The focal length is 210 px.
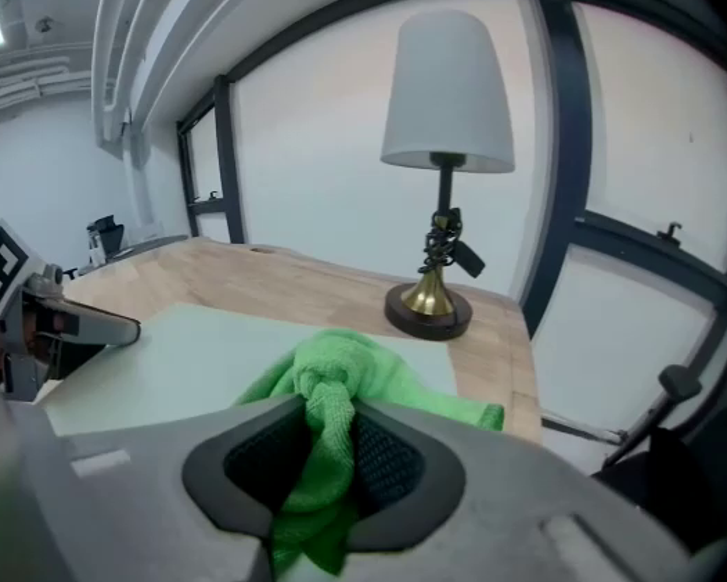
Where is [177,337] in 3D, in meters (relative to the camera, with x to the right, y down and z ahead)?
(-0.185, 0.047, 0.158)

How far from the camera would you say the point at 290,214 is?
1.032m

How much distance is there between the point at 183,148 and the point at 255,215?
1250 mm

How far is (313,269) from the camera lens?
1.555 feet

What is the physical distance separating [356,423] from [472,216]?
0.729 metres

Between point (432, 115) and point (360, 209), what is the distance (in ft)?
2.308

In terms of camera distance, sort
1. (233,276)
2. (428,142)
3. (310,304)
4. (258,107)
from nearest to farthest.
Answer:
(428,142)
(310,304)
(233,276)
(258,107)

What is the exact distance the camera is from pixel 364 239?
2.868ft

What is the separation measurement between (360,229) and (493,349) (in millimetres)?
725

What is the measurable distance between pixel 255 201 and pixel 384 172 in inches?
33.89

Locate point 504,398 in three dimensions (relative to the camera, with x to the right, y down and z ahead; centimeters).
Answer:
(14.3, 10.4, 17.9)

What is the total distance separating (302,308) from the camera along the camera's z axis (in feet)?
1.055

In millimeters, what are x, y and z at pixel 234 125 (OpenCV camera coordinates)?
(-780, -1076, 972)

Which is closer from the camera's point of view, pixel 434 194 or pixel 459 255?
pixel 459 255

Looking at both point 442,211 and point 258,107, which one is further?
point 258,107

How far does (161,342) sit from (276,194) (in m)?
1.095

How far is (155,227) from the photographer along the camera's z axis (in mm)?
1341

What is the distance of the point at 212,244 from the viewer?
72.1 centimetres

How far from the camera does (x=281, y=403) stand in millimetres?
85

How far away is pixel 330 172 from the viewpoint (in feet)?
2.715

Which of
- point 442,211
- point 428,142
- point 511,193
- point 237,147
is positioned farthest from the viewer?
point 237,147

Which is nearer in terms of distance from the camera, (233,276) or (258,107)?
(233,276)

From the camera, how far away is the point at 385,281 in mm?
421
